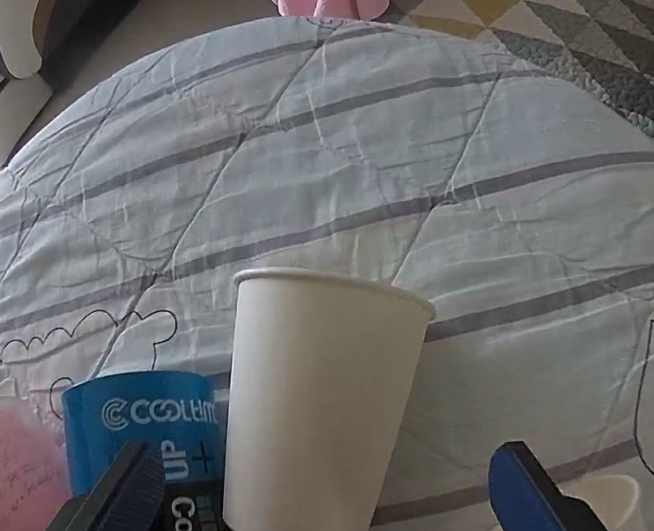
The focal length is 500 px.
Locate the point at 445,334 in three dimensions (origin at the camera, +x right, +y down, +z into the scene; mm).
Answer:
(49, 28, 201)

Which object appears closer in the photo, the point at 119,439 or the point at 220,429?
the point at 119,439

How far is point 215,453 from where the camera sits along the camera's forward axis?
177mm

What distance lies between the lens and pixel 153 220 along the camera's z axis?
257mm

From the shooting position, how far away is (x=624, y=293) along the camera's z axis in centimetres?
18.9

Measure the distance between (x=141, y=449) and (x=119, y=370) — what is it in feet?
0.445

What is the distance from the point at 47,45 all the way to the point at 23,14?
156 millimetres

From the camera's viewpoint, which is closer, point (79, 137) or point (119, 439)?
point (119, 439)

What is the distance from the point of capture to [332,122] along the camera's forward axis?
0.835 ft

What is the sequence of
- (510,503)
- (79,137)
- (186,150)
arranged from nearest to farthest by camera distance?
(510,503)
(186,150)
(79,137)

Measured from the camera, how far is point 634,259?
193mm

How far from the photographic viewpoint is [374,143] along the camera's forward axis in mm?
244

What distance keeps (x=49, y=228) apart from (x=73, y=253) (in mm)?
32

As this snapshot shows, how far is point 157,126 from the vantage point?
0.282 m

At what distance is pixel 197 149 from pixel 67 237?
0.093 m

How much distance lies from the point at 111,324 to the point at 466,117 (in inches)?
8.20

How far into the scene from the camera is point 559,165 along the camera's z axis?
21.8 centimetres

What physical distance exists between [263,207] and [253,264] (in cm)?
3.1

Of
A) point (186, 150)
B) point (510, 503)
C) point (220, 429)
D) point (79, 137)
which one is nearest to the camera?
point (510, 503)

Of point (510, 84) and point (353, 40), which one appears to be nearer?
point (510, 84)

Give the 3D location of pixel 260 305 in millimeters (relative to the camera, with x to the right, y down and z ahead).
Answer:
(-21, 13, 162)

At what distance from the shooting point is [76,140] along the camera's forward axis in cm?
29.9

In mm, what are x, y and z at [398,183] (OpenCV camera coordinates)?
(34, -39, 233)
